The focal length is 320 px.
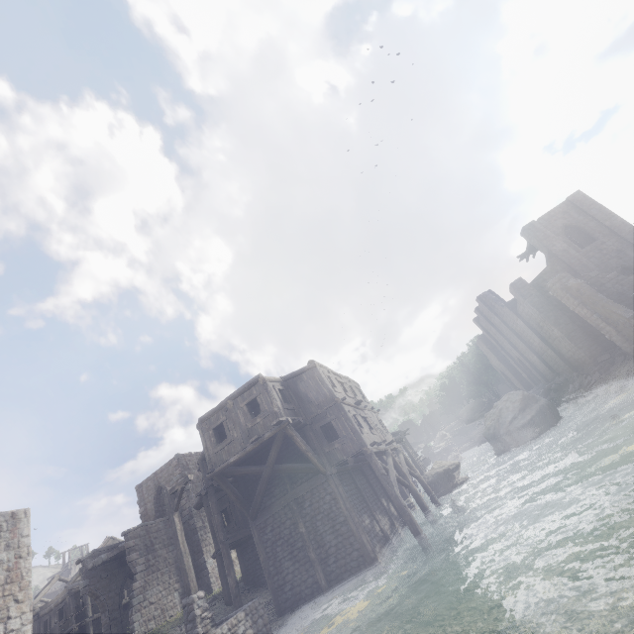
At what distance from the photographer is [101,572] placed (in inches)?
898

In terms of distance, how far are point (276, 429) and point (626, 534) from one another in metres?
12.1

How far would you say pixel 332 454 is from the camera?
16312 millimetres

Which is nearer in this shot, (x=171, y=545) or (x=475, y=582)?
(x=475, y=582)

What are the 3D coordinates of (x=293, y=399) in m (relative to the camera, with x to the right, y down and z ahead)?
(-1.33, 4.72, 18.08)

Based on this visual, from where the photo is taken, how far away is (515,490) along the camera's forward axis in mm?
14906

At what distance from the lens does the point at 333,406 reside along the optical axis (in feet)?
56.4

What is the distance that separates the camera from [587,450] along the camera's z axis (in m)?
14.1

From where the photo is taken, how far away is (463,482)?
24.2 m

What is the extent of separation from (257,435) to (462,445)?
162 feet

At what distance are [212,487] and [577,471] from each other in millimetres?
17783

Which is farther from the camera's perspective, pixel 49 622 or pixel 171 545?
pixel 49 622

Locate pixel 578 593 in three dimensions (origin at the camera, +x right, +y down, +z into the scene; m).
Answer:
(4.88, 5.18, 5.93)

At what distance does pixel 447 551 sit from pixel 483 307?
3409 cm

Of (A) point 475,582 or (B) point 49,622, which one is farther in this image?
(B) point 49,622

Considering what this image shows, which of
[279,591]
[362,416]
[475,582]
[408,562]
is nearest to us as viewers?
[475,582]

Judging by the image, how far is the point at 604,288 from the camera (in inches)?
908

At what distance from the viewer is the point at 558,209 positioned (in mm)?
30641

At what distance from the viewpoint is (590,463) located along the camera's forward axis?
12.5 meters

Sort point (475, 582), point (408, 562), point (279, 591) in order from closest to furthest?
1. point (475, 582)
2. point (408, 562)
3. point (279, 591)

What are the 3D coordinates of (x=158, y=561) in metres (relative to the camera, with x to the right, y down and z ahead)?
(-11.62, 17.85, 23.17)

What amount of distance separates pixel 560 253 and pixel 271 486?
31.2 metres

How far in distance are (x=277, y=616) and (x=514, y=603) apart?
40.8 ft
